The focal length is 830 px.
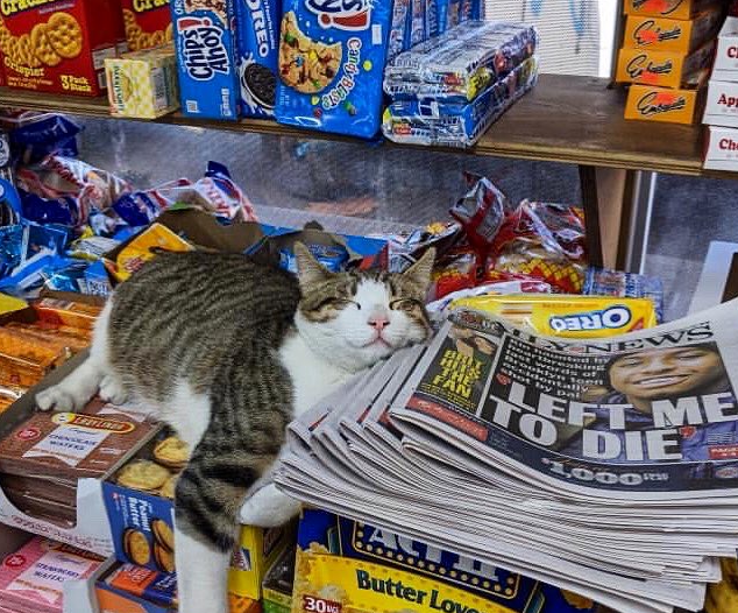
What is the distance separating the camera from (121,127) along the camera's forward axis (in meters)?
2.34

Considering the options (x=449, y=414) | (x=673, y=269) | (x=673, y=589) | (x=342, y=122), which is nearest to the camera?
(x=673, y=589)

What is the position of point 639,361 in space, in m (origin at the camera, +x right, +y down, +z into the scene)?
(0.34, 0.07, 1.03)

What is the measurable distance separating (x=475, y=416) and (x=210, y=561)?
1.30 feet

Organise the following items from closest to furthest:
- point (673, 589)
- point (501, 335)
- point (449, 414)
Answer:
point (673, 589)
point (449, 414)
point (501, 335)

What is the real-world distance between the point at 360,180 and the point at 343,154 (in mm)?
74

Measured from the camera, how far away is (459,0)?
1.44 metres

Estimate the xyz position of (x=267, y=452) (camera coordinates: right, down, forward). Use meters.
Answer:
(-0.14, 0.20, 1.13)

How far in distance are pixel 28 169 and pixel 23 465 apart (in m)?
1.15

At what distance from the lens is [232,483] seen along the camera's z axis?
107cm

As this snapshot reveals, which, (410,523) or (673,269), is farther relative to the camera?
(673,269)

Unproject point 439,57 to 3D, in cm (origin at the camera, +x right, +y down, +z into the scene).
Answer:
(10, -36, 122)

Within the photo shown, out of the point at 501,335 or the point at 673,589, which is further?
the point at 501,335

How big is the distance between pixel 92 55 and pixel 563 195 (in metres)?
1.05

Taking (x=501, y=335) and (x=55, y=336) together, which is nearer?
(x=501, y=335)

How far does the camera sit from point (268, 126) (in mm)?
1364

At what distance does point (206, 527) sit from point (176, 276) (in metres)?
0.62

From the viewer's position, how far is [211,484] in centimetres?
106

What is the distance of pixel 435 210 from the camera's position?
2037 mm

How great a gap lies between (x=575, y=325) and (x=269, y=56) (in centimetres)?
63

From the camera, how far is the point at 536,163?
1.93m

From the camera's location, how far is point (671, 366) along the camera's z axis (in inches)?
39.3

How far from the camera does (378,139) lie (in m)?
1.29
